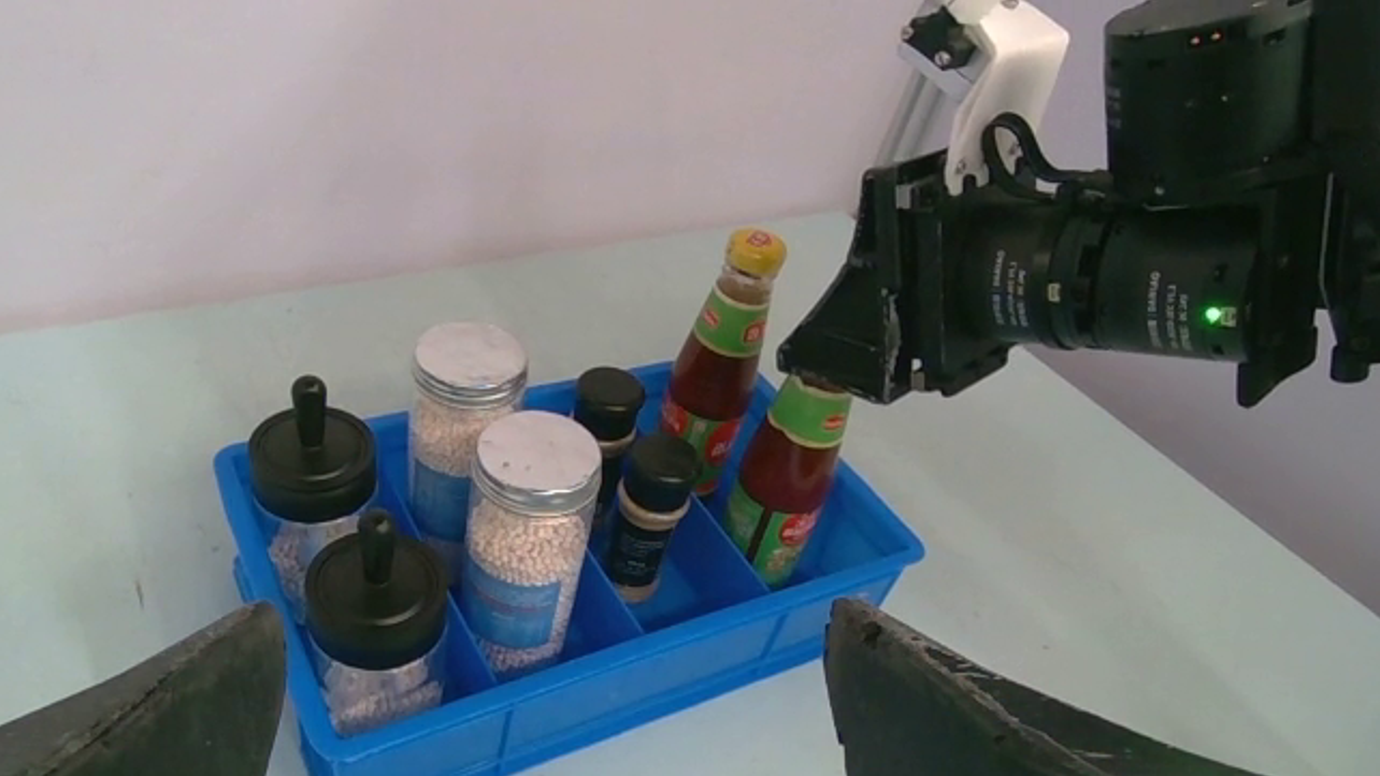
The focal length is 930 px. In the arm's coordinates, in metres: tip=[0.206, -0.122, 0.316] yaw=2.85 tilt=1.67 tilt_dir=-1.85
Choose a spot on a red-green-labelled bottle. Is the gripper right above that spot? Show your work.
Red-green-labelled bottle: at (721, 357)
Going straight down, the gripper lands: below the image
Error right in the image ≈ 0.123 m
Error up in the image ≈ 0.351 m
Image right, in the arm's axes = (cos(yaw), sin(yaw)) = (cos(2.85), sin(2.85)) = (-0.958, 0.287)
Image up, in the arm's axes = (-sin(yaw), cos(yaw)) = (-0.287, -0.958)
Move = error right · image right + error up · image up = 0.123 · (-0.958, 0.287) + 0.351 · (-0.287, -0.958) = (-0.219, -0.301) m
Target = tip + move = (0.206, -0.122) + (-0.219, -0.301) = (-0.013, -0.423) m
Distance to move = √((-0.219)² + (-0.301)²) = 0.372 m
Lined up (within 0.02 m)? 0.372 ≥ 0.02, so no
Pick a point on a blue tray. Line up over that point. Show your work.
Blue tray: at (721, 633)
Going straight down, the gripper lands: below the image
Error right in the image ≈ 0.118 m
Error up in the image ≈ 0.193 m
Image right, in the arm's axes = (cos(yaw), sin(yaw)) = (cos(2.85), sin(2.85)) = (-0.958, 0.287)
Image up, in the arm's axes = (-sin(yaw), cos(yaw)) = (-0.287, -0.958)
Move = error right · image right + error up · image up = 0.118 · (-0.958, 0.287) + 0.193 · (-0.287, -0.958) = (-0.168, -0.151) m
Target = tip + move = (0.206, -0.122) + (-0.168, -0.151) = (0.038, -0.273) m
Distance to move = √((-0.168)² + (-0.151)²) = 0.226 m
Lined up before the move (within 0.02 m)? 0.226 ≥ 0.02, so no
